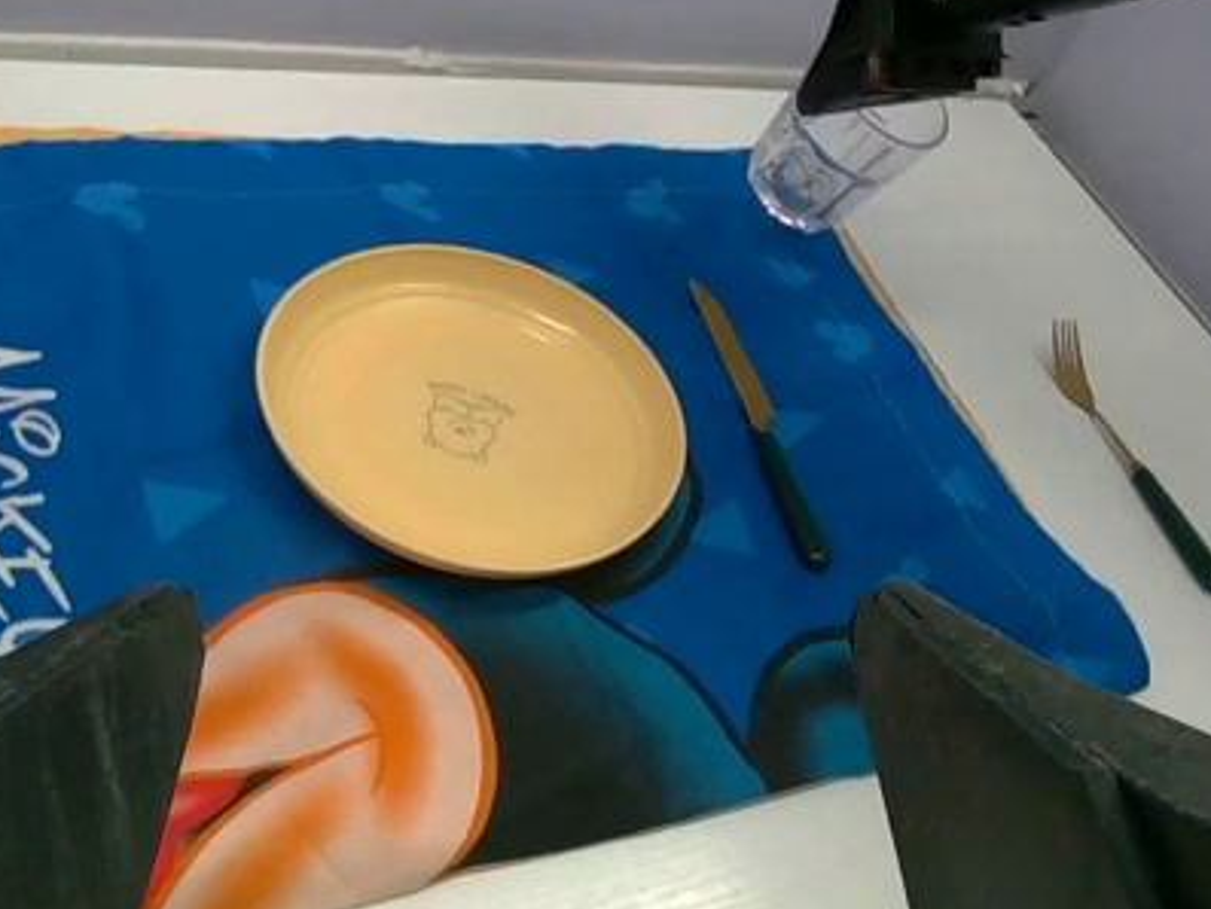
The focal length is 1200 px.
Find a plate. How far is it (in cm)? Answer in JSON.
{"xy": [452, 395], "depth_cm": 56.6}
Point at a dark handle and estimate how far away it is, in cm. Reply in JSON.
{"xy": [1185, 538], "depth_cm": 66.6}
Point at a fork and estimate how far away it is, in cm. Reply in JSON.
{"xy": [1069, 364], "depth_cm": 74.4}
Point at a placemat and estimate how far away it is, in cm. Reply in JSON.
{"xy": [25, 434], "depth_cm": 48.2}
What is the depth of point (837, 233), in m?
0.756
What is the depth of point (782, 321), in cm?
68.1
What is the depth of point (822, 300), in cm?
70.6
